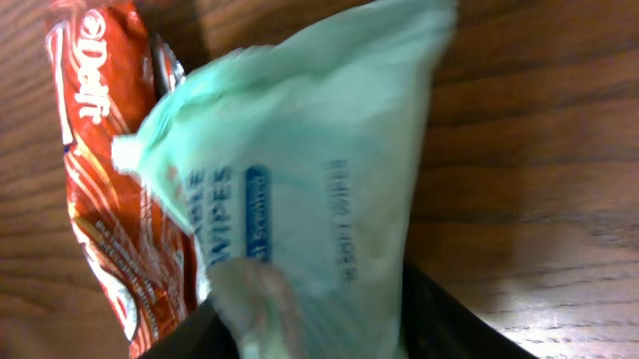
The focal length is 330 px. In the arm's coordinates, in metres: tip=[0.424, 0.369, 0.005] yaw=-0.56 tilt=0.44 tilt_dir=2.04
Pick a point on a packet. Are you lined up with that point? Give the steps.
Packet: pixel (272, 153)
Going straight down, the gripper lands at: (329, 278)
Error right in the image ≈ -0.002 m
Error up in the image ≈ 0.045 m
Image right, in the arm's axes = (cos(yaw), sin(yaw)) = (cos(-0.56), sin(-0.56)) = (0.847, -0.531)
Image up, in the arm's axes = (-sin(yaw), cos(yaw)) = (0.531, 0.847)
Move = error right × image right + error up × image up = -0.002 × (0.847, -0.531) + 0.045 × (0.531, 0.847) = (0.022, 0.039) m
Target = tip + move = (0.424, 0.369) + (0.022, 0.039) = (0.446, 0.408) m
Length of the move = √(0.022² + 0.039²) = 0.045 m
Lined up (within 0.02 m)? 0.045 ≥ 0.02, so no
